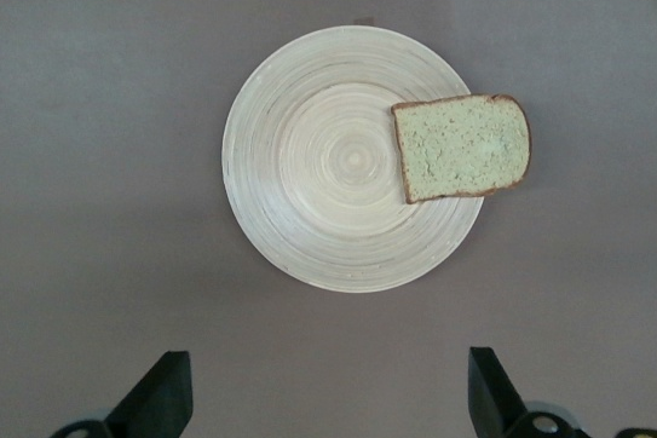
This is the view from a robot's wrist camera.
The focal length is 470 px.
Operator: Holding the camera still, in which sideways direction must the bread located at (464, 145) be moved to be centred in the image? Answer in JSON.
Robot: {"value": "left"}
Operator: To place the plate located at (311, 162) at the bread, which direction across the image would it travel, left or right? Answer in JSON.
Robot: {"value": "right"}
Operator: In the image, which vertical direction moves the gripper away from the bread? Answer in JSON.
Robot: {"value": "down"}
